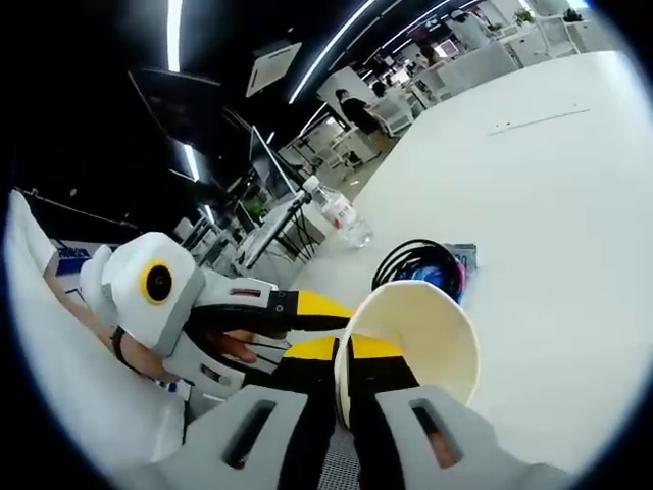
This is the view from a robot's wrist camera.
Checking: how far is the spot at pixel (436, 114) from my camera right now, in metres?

about 0.772 metres

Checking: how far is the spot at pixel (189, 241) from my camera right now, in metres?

about 3.874 metres

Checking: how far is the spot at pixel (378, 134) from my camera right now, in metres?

about 3.589 metres

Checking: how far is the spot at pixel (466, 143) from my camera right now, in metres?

about 0.416 metres

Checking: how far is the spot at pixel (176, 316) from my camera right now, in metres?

about 0.103 metres

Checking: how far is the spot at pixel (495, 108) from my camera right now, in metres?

about 0.409 metres

